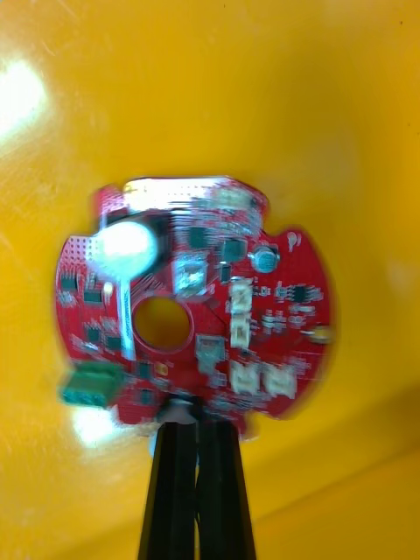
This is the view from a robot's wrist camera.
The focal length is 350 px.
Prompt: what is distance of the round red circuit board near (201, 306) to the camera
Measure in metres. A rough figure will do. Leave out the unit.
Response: 0.11

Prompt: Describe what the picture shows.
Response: A roughly round red circuit board with a hole in it is seen against a shiny yellow-orange surface, with dark gripper fingers at its lower edge.

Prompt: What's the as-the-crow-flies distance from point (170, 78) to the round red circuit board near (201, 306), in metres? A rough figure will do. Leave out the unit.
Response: 0.07

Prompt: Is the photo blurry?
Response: Yes, the photo is blurry.

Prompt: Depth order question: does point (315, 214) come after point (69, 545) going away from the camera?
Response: No

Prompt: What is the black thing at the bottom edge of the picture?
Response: It looks like the dark fingers of the gripper.

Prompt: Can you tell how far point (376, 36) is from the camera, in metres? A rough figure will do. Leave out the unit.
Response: 0.10

